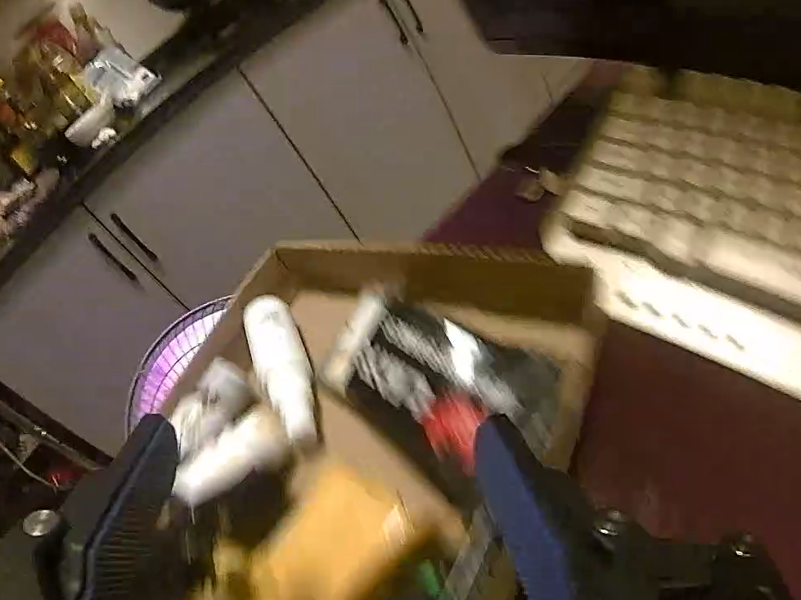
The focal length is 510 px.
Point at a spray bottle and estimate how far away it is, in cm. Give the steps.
Location: (282, 370)
Edges: (257, 380), (312, 364)
Apparent span = √((312 − 257)² + (380 − 364)²) = 57 px
True span ≈ 3.1 cm
Distance from the camera = focal length × true span ÷ apparent span = 510 × 3.1 ÷ 57 = 27.7 cm
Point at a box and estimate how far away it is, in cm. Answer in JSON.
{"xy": [430, 259], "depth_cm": 25.3}
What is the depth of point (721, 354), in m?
0.166
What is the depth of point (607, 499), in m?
0.163
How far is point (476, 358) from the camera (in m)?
0.193
